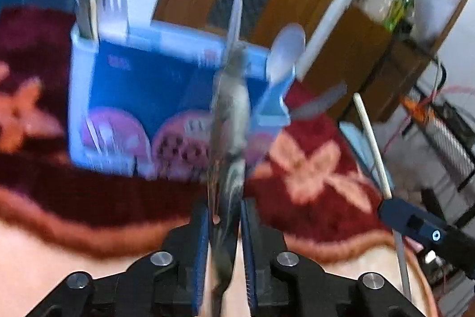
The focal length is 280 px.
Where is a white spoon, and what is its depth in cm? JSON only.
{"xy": [285, 51], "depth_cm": 25.1}
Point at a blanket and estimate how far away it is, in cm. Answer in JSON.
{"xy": [10, 253], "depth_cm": 12.8}
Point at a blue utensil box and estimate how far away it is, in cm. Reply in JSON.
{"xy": [135, 100], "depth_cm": 17.6}
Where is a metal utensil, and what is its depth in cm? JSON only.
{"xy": [232, 114], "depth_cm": 11.2}
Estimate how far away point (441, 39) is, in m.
0.594
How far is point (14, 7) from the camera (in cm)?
33.8
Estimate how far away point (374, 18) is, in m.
1.049
